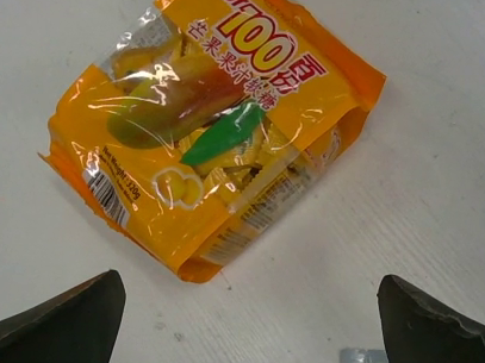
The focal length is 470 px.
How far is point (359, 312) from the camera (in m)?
0.297
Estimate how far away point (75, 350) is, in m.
0.113
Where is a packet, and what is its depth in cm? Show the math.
Position in the image: (219, 107)
Endpoints: (107, 220), (309, 14)
Size in the image = sqrt((309 - 107)^2 + (220 - 14)^2) = 289 px
Actual size ≈ 16.9 cm
Distance = focal length * actual size / size in the image = 470 * 16.9 / 289 = 27.5 cm
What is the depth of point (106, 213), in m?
0.288
